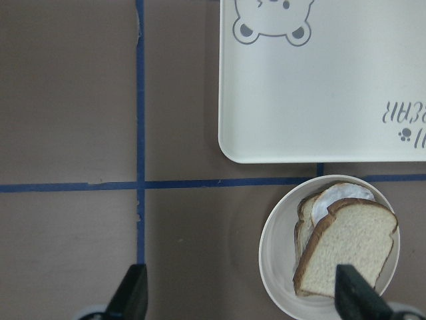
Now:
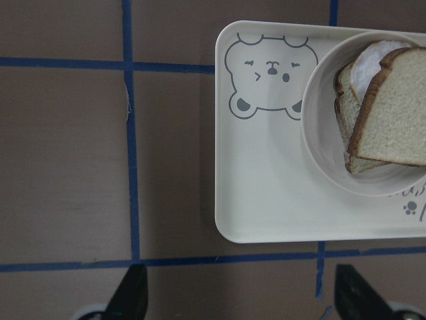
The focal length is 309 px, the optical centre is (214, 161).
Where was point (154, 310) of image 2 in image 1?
[159, 234]
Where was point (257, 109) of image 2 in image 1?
[259, 34]
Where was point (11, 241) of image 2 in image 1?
[19, 159]
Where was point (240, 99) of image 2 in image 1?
[243, 25]
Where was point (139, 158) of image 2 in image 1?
[145, 80]
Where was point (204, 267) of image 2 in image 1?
[208, 192]
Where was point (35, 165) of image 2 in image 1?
[45, 83]
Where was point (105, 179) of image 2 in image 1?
[112, 99]
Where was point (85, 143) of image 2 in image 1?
[93, 63]
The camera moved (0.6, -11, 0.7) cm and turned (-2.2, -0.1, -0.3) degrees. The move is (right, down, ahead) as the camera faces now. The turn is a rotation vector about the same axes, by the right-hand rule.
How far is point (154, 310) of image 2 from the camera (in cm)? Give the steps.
In image 1: (159, 234)
Lens distortion: small
With the camera's turn undone = (159, 234) rotated by (2.2, 0.1, 0.3) degrees = (160, 221)
Parallax in y = 221 − 310 = -89 px
Pixels from centre = 221 − 161 = 60 px
Depth = (focal length × move down − pixels from centre × move ahead) / parallax = (309 × (-11) − 60 × 0.7) / (-89) = (-3399 − 42) / (-89) = -3441 / (-89) = 38.7 cm
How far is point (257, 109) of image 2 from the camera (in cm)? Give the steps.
In image 1: (259, 34)
Lens distortion: small
With the camera's turn undone = (259, 34) rotated by (2.2, 0.1, 0.3) degrees = (261, 20)
Parallax in y = 20 − 109 = -89 px
Pixels from centre = 20 − 161 = -141 px
Depth = (focal length × move down − pixels from centre × move ahead) / parallax = (309 × (-11) − (-141) × 0.7) / (-89) = (-3399 − (-98.7)) / (-89) = -3300.3 / (-89) = 37.1 cm
